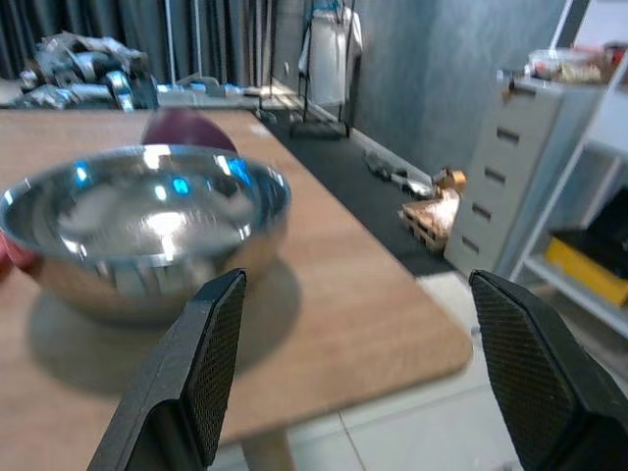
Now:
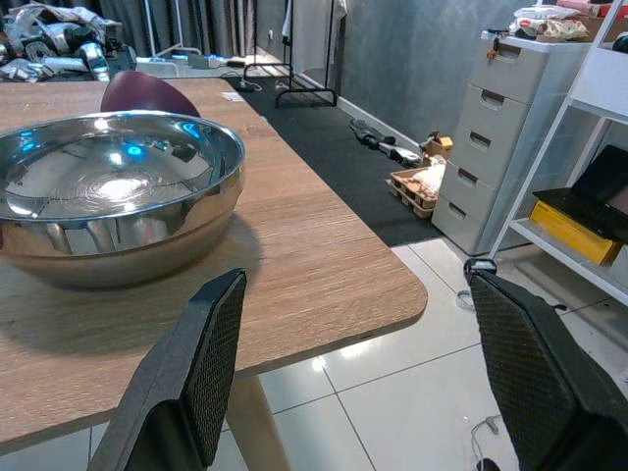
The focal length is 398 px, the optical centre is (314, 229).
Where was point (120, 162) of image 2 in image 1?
[166, 198]
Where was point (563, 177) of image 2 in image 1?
[578, 216]
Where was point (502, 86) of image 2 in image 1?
[518, 126]
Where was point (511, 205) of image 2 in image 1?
[526, 242]
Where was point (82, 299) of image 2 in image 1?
[125, 336]
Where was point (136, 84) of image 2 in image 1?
[178, 120]
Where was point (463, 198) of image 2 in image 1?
[477, 233]
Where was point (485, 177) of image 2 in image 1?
[499, 213]
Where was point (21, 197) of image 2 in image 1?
[70, 231]
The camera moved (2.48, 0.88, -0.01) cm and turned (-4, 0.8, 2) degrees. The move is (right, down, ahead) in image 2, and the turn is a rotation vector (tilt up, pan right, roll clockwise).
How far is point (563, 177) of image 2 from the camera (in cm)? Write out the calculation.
Same point in image 1: (578, 216)
Lens distortion: small
Corrected for the turn = (578, 216) rotated by (4, -0.8, -2) degrees = (570, 179)
Parallax in x = 570 - 563 = 7 px, too small to triangulate
Depth ≈ 134.5 cm
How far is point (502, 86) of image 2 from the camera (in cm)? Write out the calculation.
Same point in image 1: (518, 126)
Lens distortion: small
Corrected for the turn = (518, 126) rotated by (4, -0.8, -2) degrees = (511, 89)
Parallax in x = 511 - 502 = 9 px, too small to triangulate
Depth ≈ 119.5 cm
